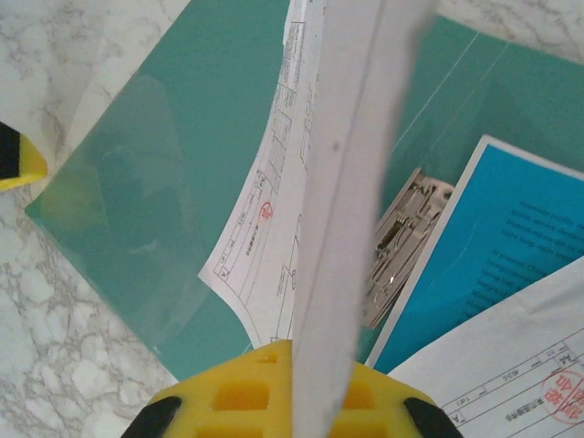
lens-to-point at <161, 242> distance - 26.9 cm.
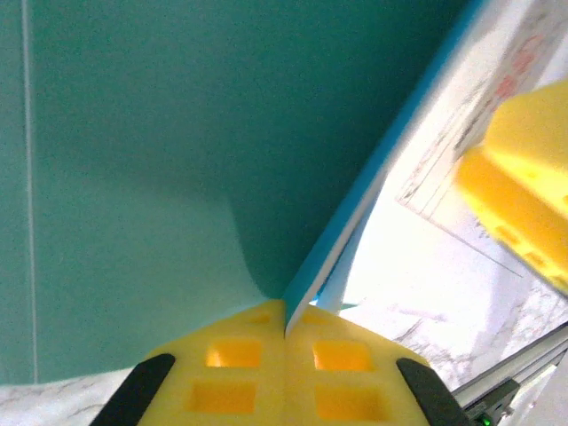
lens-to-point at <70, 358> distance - 8.0 cm.
